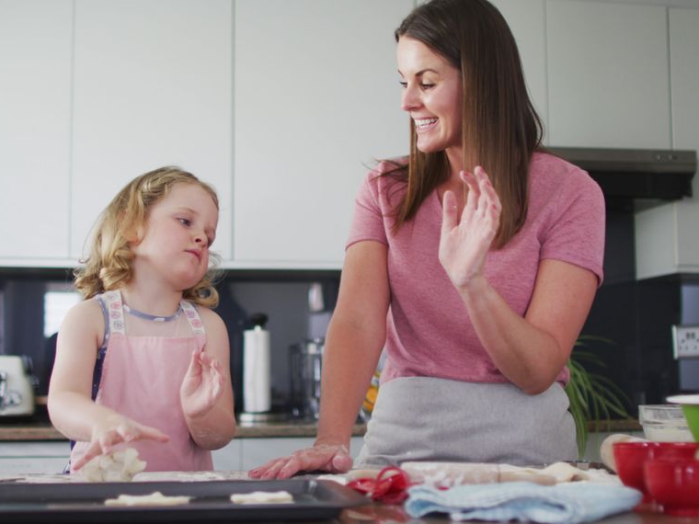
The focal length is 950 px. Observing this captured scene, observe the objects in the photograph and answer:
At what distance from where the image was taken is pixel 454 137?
1.44 metres

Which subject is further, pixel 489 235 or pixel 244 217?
pixel 244 217

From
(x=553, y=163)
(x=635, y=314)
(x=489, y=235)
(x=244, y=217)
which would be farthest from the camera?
(x=635, y=314)

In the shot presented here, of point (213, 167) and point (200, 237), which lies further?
point (213, 167)

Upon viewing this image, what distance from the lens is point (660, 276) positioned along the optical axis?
332 centimetres

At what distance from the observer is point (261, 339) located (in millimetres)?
3009

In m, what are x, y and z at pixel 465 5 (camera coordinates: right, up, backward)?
(0.18, 0.39, -1.44)

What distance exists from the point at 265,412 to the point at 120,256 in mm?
1503

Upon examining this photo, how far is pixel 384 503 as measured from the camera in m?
0.88

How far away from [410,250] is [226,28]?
178 centimetres

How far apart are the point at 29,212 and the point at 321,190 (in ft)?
2.94

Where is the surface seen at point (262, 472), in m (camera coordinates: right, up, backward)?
(-0.10, -0.24, -1.07)

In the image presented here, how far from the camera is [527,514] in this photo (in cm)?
76

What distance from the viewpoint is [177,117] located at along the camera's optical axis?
9.66 ft

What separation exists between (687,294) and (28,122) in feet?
7.79

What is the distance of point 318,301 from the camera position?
3307 millimetres

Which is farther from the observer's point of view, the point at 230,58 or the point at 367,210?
the point at 230,58

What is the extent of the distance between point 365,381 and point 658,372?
7.74 ft

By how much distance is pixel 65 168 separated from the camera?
2879 millimetres

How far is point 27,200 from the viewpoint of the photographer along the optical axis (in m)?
2.85

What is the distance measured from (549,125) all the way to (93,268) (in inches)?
75.2

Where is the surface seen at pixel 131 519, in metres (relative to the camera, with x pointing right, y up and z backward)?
(-0.17, -0.20, -0.73)

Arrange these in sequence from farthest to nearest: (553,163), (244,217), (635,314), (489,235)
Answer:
(635,314), (244,217), (553,163), (489,235)
